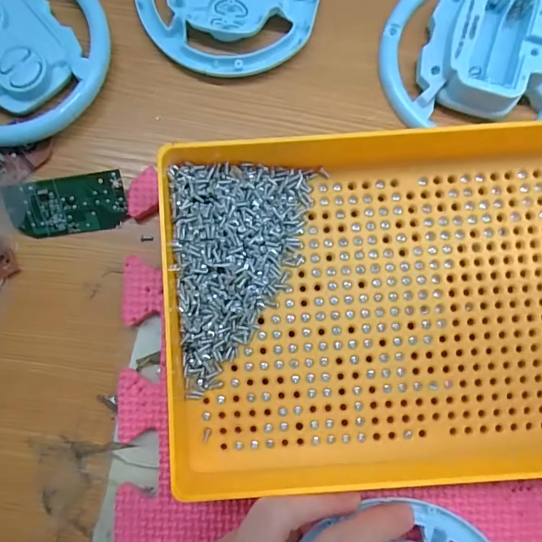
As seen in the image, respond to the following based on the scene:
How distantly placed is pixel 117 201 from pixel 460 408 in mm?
194

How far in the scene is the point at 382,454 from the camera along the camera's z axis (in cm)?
19.7

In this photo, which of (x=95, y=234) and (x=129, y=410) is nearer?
(x=129, y=410)

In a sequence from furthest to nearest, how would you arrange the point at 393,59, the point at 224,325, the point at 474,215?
the point at 393,59 > the point at 474,215 > the point at 224,325

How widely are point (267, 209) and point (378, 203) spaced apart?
0.182 feet

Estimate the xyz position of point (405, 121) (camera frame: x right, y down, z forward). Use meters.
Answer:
(0.071, -0.080, 0.241)

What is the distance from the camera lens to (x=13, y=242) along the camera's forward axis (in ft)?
0.716

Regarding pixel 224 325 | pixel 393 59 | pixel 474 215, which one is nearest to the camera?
pixel 224 325

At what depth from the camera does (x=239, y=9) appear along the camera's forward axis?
0.246 metres

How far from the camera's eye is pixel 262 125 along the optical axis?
24.2 cm

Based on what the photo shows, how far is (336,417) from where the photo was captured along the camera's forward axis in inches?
7.81

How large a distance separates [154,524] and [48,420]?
73 millimetres

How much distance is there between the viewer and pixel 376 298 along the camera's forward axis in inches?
8.21

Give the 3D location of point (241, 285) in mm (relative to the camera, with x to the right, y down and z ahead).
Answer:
(-14, 7, 199)

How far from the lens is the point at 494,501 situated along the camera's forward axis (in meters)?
0.207

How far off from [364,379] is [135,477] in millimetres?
123

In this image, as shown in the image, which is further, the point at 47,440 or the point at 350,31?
the point at 350,31

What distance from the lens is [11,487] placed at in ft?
0.671

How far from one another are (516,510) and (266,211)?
0.604ft

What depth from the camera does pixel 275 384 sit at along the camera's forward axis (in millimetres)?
199

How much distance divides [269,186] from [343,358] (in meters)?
0.088

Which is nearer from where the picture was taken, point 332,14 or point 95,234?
point 95,234

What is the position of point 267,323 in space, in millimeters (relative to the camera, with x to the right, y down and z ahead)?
(-2, 25, 204)
